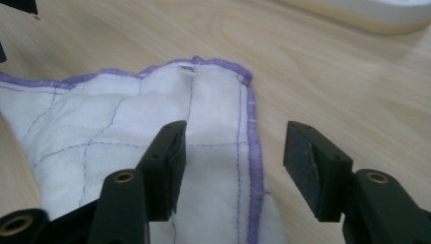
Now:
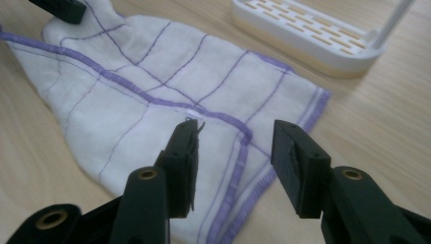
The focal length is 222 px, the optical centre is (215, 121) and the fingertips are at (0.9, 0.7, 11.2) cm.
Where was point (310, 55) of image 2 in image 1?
[355, 12]
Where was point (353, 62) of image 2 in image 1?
[413, 11]
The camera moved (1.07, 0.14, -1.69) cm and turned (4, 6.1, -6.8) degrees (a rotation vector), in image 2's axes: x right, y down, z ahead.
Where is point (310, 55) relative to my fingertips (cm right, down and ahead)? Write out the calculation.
In image 1: (355, 12)
Lens distortion: small
Corrected for the turn = (355, 12) rotated by (-4, -6.1, 6.8) degrees = (330, 51)
Disparity in x = 330 - 310 = 20 px
Pixels from centre = 330 - 215 = 115 px
Depth = (focal length * move right - pixels from centre * move ahead) / disparity = (222 * 1.07 - 115 * (-1.69)) / 20 = (237.54 - (-194.35)) / 20 = 431.89 / 20 = 21.6 cm
Right of the camera ≈ 9.4 cm
Down from the camera ≈ -6.5 cm
From the fingertips = (right, down, depth) - fingertips = (9.4, -6.5, 21.6) - (0.9, 0.7, 11.2) = (8.5, -7.2, 10.4) cm
If I closed now, would that point be between the fingertips? no
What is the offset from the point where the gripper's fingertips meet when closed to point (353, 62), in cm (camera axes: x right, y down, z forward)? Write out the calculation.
In image 1: (413, 11)
Lens distortion: small
Corrected for the turn = (413, 11) rotated by (-4, -6.1, 6.8) degrees = (379, 58)
Disparity in x = 379 - 353 = 26 px
Pixels from centre = 379 - 215 = 164 px
Depth = (focal length * move right - pixels from centre * move ahead) / disparity = (222 * 1.07 - 164 * (-1.69)) / 26 = (237.54 - (-277.16)) / 26 = 514.7 / 26 = 19.8 cm
Right of the camera ≈ 12.5 cm
Down from the camera ≈ -5.4 cm
From the fingertips = (right, down, depth) - fingertips = (12.5, -5.4, 19.8) - (0.9, 0.7, 11.2) = (11.6, -6.1, 8.6) cm
If I closed now, would that point be between the fingertips? no
